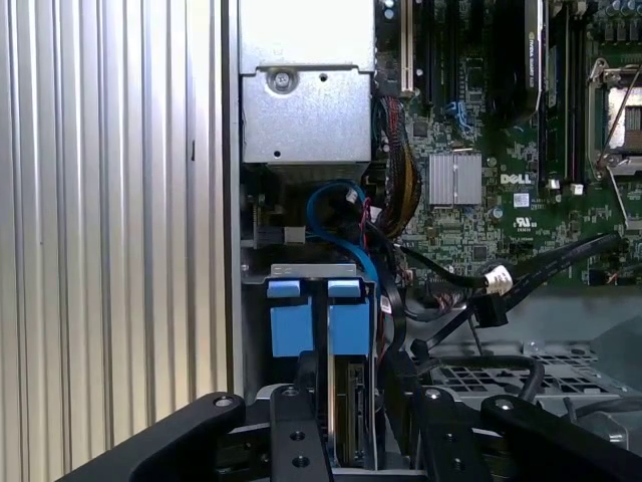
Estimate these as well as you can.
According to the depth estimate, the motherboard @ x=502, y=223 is 338 millimeters from the camera.
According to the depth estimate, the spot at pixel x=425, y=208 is 337 millimeters from the camera.
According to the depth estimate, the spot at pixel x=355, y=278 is 205 millimeters from the camera.
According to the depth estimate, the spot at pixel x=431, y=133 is 335 millimeters from the camera.
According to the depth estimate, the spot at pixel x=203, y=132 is 359 millimeters from the camera.
